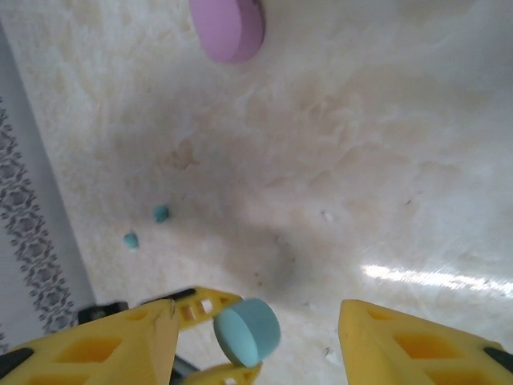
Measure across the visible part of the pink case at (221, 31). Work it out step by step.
Physical size ≈ 4.6 cm
Opposite edges: (196, 31), (265, 31)
Size in the image = 265 − 196 = 69 px
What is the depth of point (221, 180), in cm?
27.3
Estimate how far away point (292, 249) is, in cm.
23.6
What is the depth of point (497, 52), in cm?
12.6
